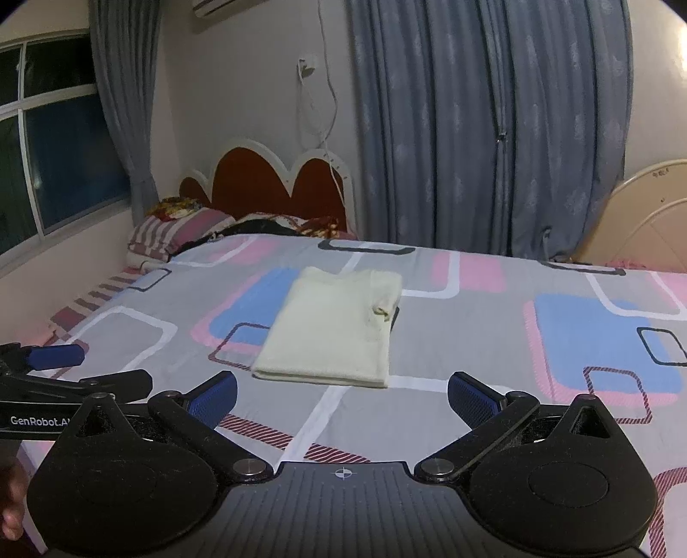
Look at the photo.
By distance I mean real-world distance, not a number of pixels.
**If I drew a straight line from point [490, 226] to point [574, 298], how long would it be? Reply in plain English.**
Measured in 3D, the distance from point [490, 226] to point [574, 298] is 1.04 meters.

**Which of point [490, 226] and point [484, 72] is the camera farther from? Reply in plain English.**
Of the pair point [490, 226] and point [484, 72], the one farther out is point [490, 226].

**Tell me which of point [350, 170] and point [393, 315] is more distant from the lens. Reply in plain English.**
Of the pair point [350, 170] and point [393, 315], the one farther out is point [350, 170].

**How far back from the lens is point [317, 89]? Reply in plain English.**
The distance between the camera and point [317, 89] comes out to 1.46 meters.

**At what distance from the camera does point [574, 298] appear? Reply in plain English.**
The camera is separated from point [574, 298] by 0.49 meters.

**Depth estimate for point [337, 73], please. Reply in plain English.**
In camera coordinates, point [337, 73] has a depth of 1.38 meters.

